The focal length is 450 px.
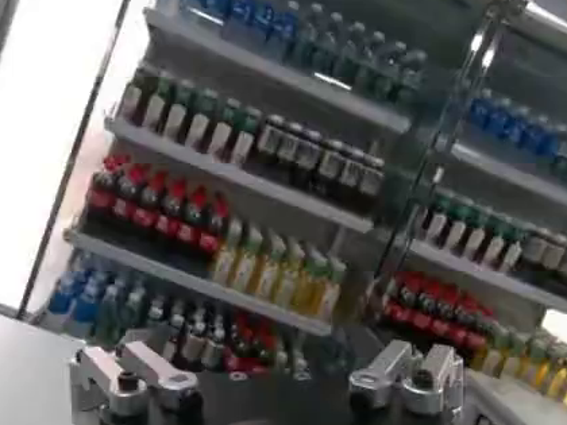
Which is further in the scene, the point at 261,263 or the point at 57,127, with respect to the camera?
the point at 57,127

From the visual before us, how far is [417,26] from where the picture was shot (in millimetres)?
1565

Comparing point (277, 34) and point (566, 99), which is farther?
point (566, 99)

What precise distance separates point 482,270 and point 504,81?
699 mm

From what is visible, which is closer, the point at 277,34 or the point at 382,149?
the point at 277,34

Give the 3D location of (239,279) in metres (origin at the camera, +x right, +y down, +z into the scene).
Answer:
(-0.141, 0.213, 1.396)

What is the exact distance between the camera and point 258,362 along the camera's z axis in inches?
56.10

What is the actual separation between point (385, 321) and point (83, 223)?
3.391 feet

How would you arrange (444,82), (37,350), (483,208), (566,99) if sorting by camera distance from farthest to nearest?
(566,99) → (483,208) → (444,82) → (37,350)

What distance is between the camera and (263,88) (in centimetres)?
161.9

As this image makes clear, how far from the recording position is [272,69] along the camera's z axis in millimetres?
1352

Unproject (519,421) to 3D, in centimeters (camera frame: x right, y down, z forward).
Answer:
(58.2, 52.1, 115.7)

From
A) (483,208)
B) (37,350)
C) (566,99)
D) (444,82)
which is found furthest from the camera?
(566,99)

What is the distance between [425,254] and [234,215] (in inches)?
27.30

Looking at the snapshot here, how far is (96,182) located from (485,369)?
1.432 meters

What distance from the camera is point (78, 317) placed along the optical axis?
1.312m

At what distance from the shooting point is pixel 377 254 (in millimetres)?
1392

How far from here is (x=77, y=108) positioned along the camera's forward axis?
1850 mm

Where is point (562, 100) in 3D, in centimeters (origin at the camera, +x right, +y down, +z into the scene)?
(101.9, -41.1, 176.1)

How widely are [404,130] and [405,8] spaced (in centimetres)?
39.2

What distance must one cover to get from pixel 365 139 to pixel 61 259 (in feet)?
3.897

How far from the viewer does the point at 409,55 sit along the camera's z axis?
1512 millimetres

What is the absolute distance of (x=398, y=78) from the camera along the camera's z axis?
1501 mm
